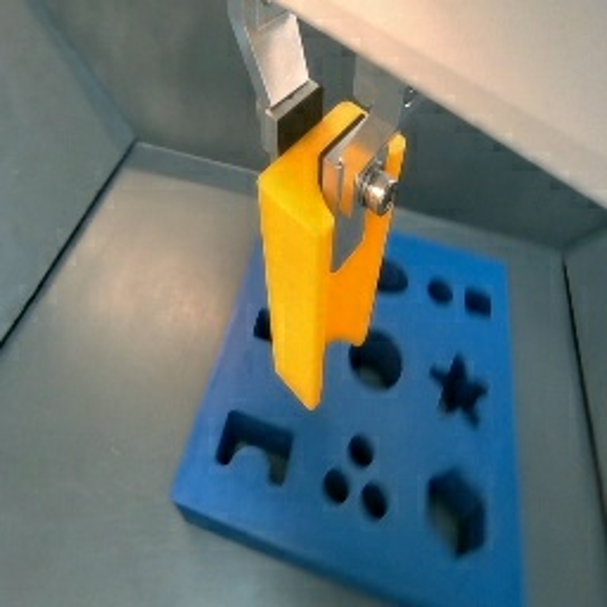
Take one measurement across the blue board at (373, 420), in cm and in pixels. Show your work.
Actual size: about 23.7 cm
Endpoints: (195, 420), (513, 420)
Size in the image = 513 - 195 = 318 px
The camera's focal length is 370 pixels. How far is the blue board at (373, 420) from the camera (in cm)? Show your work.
Distance from the camera = focal length * actual size / size in the image = 370 * 23.7 / 318 = 27.6 cm
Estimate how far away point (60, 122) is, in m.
0.42
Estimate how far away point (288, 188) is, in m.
0.12
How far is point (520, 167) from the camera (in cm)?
38.3
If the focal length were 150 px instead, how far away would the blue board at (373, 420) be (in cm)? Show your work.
Distance from the camera = focal length * actual size / size in the image = 150 * 23.7 / 318 = 11.2 cm
